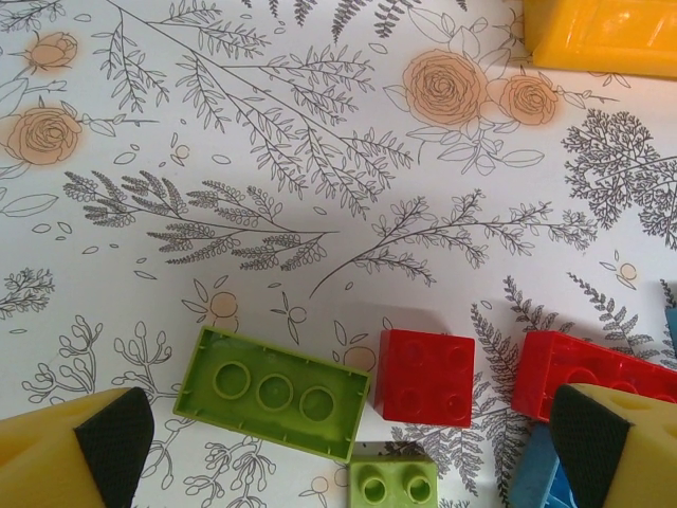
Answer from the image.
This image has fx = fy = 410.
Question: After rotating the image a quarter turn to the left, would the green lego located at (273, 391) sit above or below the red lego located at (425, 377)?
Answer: below

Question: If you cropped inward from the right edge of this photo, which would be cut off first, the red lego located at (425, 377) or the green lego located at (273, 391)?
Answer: the red lego

